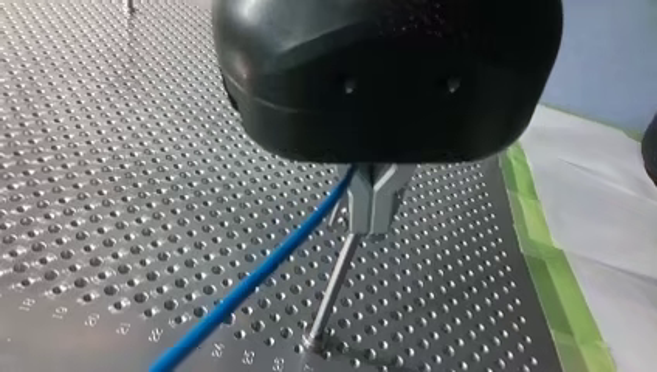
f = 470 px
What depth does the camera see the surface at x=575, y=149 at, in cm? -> 73.0 cm
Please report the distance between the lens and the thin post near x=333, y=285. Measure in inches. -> 11.4 in
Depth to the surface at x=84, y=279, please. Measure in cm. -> 31.7 cm
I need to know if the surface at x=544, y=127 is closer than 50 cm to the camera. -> No
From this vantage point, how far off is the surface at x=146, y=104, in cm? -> 50.3 cm
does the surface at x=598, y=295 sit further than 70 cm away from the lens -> No
